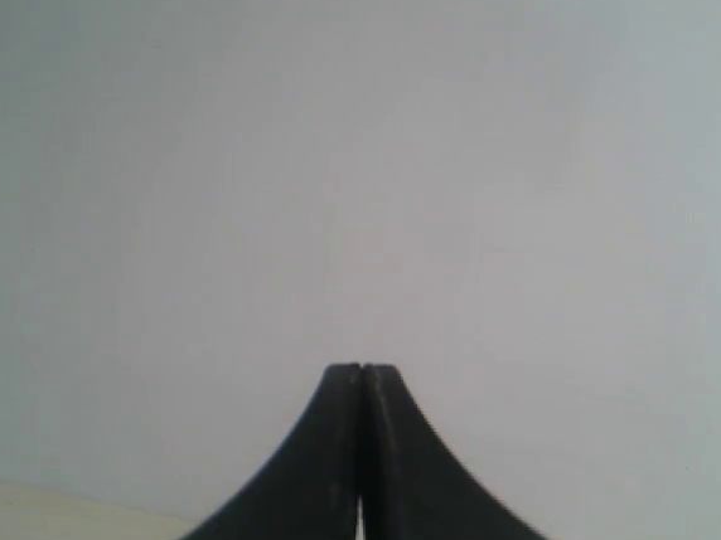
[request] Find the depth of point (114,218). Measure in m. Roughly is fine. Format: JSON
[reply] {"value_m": 0.65}
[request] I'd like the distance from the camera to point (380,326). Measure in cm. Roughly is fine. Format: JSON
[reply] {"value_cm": 66}
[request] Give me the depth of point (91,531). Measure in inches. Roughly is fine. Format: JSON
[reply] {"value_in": 25}
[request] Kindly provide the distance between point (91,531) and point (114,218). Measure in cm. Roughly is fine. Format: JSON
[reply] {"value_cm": 32}
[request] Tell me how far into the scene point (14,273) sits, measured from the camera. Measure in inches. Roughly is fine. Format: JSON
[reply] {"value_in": 26}
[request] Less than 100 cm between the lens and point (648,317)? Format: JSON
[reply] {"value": true}
